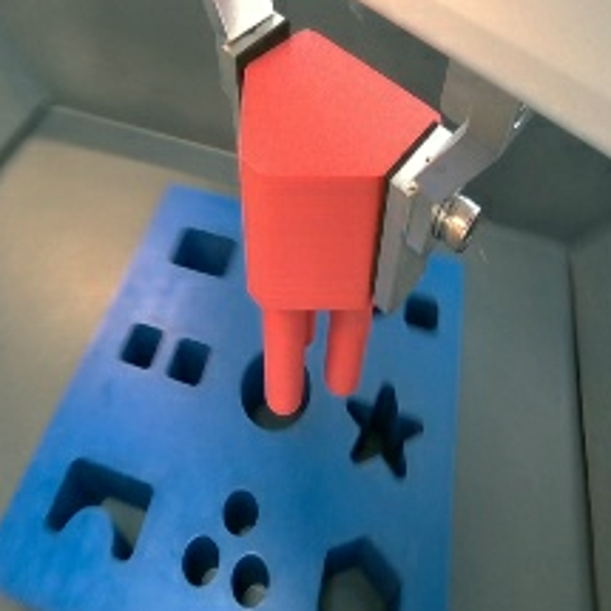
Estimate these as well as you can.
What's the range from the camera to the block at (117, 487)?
That's 25.7 cm.
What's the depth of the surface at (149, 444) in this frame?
Roughly 24.8 cm.
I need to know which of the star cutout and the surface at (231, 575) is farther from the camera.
The star cutout, by depth.
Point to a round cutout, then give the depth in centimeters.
(257, 393), 30.2 cm
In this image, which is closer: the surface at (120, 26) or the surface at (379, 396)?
Looks like the surface at (379, 396).
